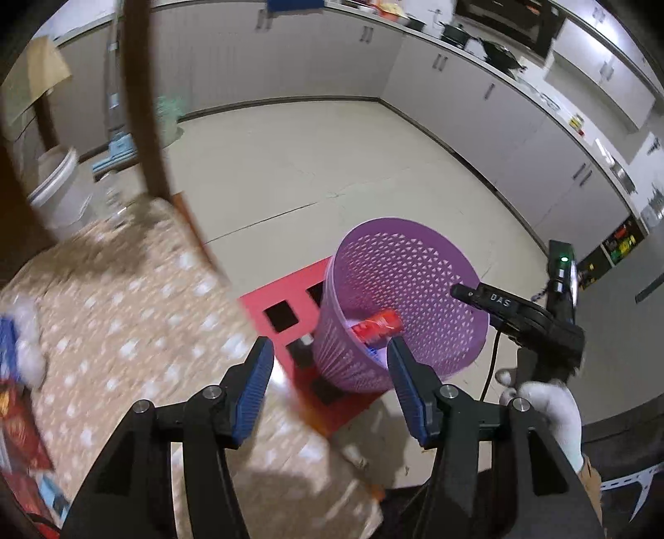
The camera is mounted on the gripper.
red perforated stool (x, y):
column 286, row 307
floral cloth position in the image:
column 125, row 332
distance from pixel column 488, row 224 to pixel column 172, row 318:
145.3 centimetres
